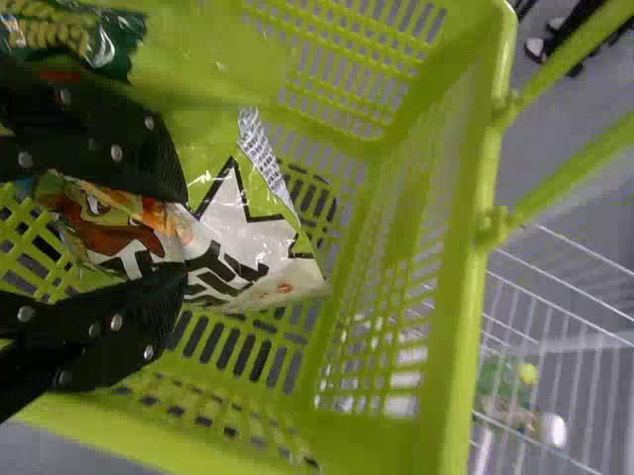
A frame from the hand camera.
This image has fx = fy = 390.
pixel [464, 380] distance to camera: 0.17 meters.
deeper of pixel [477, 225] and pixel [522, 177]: Pixel [522, 177].
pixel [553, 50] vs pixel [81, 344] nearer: Pixel [81, 344].
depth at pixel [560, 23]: 1.75 meters.
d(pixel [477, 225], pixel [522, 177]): 1.46 meters.
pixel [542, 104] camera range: 1.63 meters.
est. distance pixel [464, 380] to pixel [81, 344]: 0.15 meters.
